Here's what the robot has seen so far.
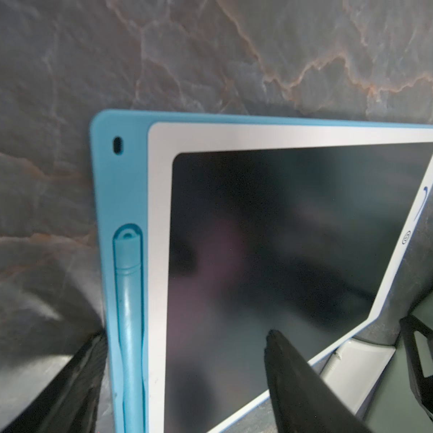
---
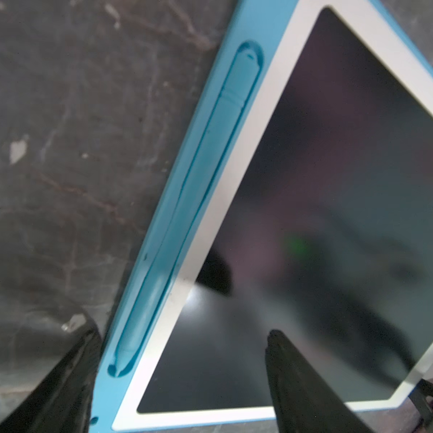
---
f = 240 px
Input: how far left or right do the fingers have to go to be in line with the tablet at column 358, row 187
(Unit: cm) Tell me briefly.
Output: Maybe 7.7 centimetres to the right.
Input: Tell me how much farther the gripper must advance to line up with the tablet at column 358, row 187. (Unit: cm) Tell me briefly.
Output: About 3.6 centimetres along the axis.
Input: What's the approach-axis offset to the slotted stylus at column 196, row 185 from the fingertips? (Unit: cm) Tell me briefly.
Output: 1.8 centimetres more.
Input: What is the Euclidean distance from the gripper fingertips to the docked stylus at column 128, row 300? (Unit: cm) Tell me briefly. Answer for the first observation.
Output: That's about 2.9 centimetres.
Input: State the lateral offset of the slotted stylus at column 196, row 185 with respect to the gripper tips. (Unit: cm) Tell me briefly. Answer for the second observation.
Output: 0.5 centimetres to the right, more or less.
